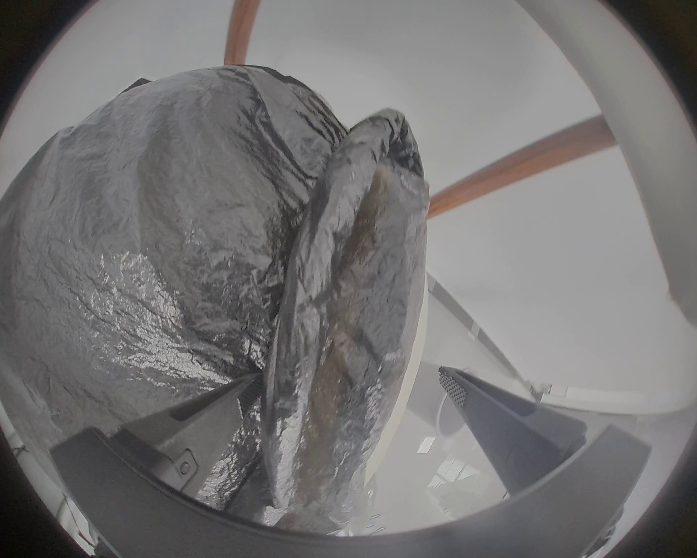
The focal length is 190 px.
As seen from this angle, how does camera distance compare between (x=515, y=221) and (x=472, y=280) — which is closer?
(x=515, y=221)

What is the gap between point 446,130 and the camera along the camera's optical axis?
0.850 ft

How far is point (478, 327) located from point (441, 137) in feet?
2.734

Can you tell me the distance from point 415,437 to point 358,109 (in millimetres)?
1113

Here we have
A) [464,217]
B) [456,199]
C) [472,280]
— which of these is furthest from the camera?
[472,280]

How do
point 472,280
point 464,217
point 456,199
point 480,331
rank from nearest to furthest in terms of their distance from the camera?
point 456,199, point 464,217, point 472,280, point 480,331

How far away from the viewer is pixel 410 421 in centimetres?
62.7

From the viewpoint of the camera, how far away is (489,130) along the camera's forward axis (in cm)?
21.3

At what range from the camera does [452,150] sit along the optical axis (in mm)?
285

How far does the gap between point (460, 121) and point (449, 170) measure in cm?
10.4

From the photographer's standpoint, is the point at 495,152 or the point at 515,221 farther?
the point at 515,221

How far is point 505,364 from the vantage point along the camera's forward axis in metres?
0.949

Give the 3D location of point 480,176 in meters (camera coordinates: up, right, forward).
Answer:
(0.108, 0.136, 0.156)

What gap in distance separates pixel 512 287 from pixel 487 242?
0.641 ft

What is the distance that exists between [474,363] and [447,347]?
343 mm

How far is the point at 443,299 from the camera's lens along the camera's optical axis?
29.57 inches

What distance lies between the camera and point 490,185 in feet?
0.499

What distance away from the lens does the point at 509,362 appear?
89.1cm

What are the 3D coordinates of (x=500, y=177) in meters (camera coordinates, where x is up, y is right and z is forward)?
(0.100, 0.147, 0.138)

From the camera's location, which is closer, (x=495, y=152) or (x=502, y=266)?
(x=495, y=152)

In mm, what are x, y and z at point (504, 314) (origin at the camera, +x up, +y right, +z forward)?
(-130, 590, 588)

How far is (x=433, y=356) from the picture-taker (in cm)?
69.9

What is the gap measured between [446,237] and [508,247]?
0.166 metres
